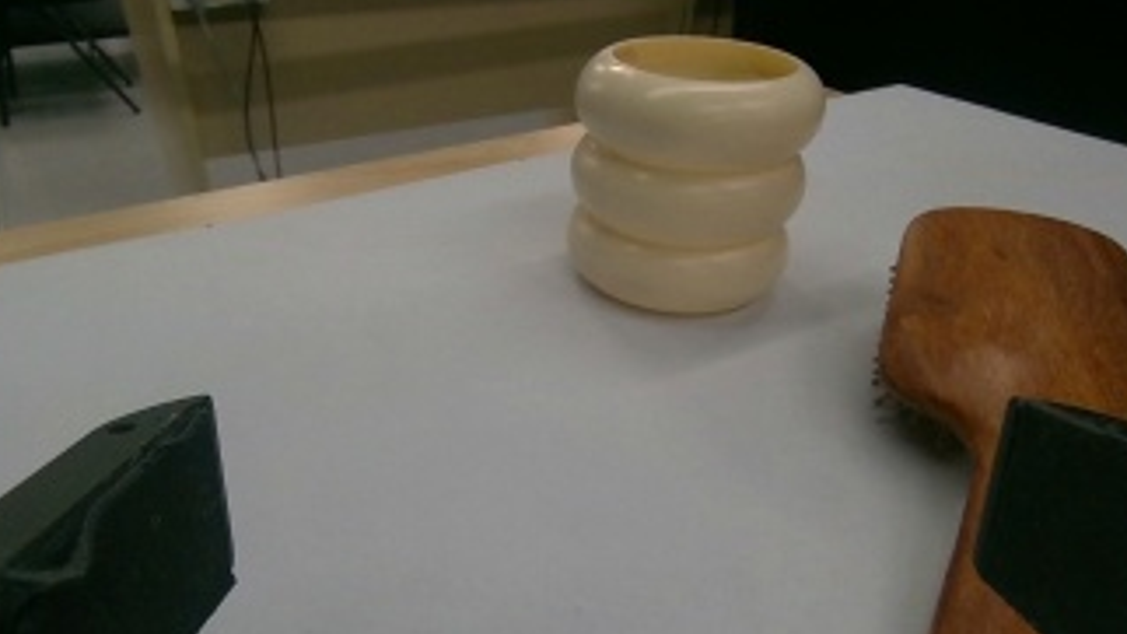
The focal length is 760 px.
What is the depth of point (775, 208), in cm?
31.6
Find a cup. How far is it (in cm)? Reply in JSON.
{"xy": [698, 176], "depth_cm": 30.4}
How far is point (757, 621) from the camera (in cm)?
21.2
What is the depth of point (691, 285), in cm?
32.8
